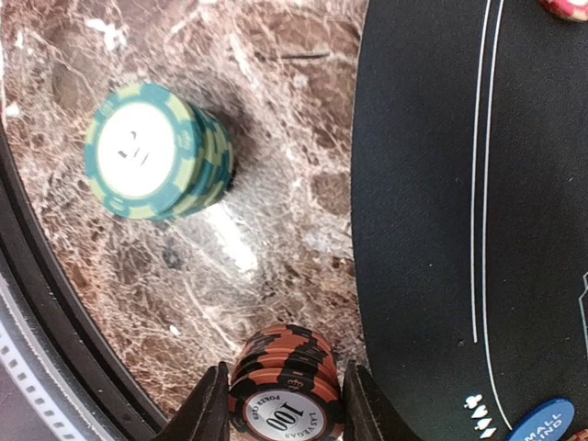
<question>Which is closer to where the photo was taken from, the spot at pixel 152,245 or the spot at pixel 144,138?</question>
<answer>spot at pixel 144,138</answer>
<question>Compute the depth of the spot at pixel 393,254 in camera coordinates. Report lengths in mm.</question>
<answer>106</answer>
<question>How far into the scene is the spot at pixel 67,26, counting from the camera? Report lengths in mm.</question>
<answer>106</answer>
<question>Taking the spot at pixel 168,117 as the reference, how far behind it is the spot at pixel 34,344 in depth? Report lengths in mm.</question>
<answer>60</answer>
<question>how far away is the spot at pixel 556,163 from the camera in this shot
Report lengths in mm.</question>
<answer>91</answer>
